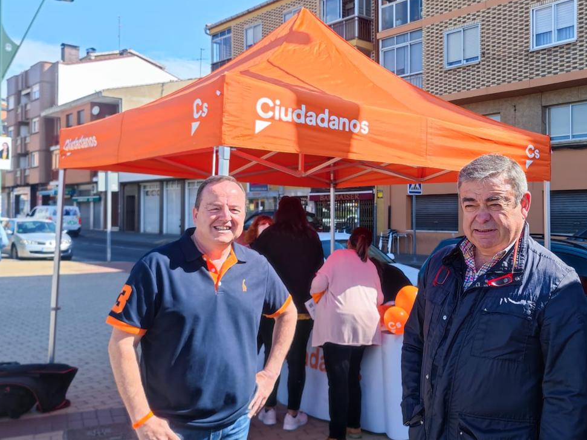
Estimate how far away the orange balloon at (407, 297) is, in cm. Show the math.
Edges: (416, 287), (406, 312)
Physical span ≈ 20.9 cm
Apparent span = √((416 - 406)² + (312 - 287)²) = 27 px
Focal length ≈ 580 px
Distance = focal length × physical span / apparent span = 580 × 20.9 / 27 = 449.0 cm
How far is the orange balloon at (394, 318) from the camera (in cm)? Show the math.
Edges: (399, 306), (390, 332)
Physical span ≈ 20.3 cm
Apparent span = √((399 - 390)² + (332 - 306)²) = 28 px
Distance = focal length × physical span / apparent span = 580 × 20.3 / 28 = 420.5 cm
